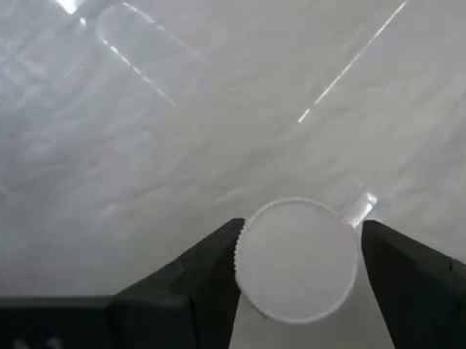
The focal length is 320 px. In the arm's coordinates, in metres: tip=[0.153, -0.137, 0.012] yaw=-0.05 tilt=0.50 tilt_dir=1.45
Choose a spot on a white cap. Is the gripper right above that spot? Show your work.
White cap: at (296, 259)
Spot straight below the gripper: (305, 232)
Gap right in the picture ≈ -0.007 m
Gap up in the picture ≈ -0.005 m
Picture right, in the arm's axes = (cos(yaw), sin(yaw)) = (cos(-0.05), sin(-0.05)) = (0.999, -0.050)
Picture up, in the arm's axes = (-sin(yaw), cos(yaw)) = (0.050, 0.999)
Move = gap right * picture right + gap up * picture up = -0.007 * (0.999, -0.050) + (-0.005) * (0.050, 0.999) = (-0.007, -0.005) m
Goal = tip + move = (0.153, -0.137) + (-0.007, -0.005) = (0.146, -0.142) m
Length of the move = sqrt((-0.007)^2 + (-0.005)^2) = 0.009 m
Lined up (within 0.02 m)? 0.009 < 0.02, so yes
